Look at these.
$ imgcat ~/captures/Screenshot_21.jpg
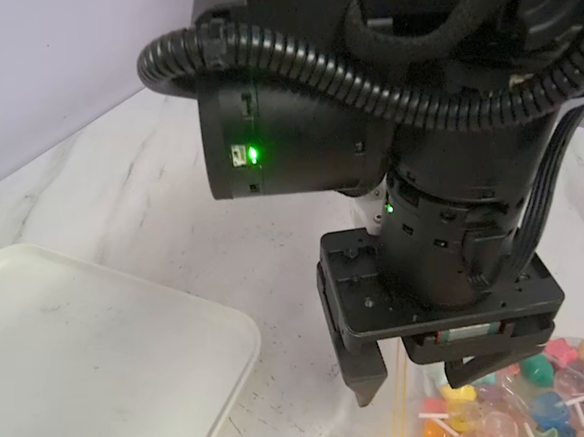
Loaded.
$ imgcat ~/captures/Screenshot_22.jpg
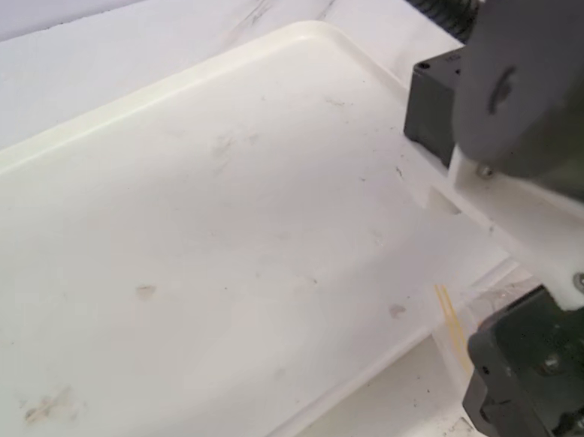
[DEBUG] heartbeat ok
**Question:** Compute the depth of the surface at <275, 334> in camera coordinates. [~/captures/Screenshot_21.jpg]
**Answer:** Approximately 38.6 centimeters

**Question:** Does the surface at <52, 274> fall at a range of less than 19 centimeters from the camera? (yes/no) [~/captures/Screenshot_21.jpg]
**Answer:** No

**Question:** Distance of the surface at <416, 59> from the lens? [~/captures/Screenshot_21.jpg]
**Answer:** Approximately 16.0 centimeters

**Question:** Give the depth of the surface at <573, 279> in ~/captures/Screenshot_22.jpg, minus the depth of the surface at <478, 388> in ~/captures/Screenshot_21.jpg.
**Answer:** -19.3 centimeters

